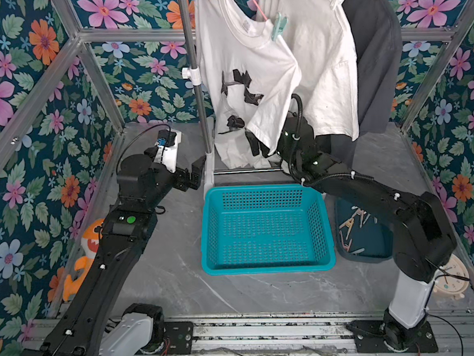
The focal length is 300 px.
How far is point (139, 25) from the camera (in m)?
0.934
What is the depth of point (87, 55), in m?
0.982
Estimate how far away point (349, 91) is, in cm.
63.5
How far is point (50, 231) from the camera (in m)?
0.859
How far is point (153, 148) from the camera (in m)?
0.704
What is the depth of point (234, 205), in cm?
95.3
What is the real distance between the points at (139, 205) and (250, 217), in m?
0.464
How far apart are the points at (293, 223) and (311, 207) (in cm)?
8.0
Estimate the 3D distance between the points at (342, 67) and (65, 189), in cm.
87.0
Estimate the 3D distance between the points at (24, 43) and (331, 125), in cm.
79.8
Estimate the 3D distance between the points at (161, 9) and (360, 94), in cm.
63.4
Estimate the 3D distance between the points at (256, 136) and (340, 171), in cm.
23.6
